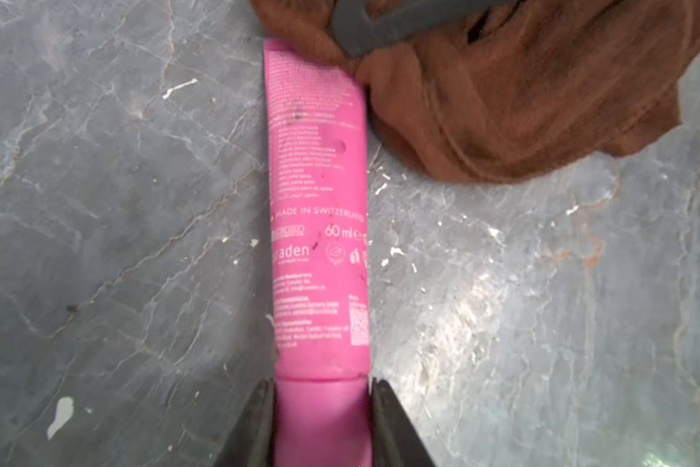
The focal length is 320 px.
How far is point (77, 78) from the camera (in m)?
0.129
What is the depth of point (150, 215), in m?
0.120
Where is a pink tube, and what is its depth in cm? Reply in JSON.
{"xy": [316, 101], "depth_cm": 11.9}
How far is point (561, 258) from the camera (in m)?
0.132
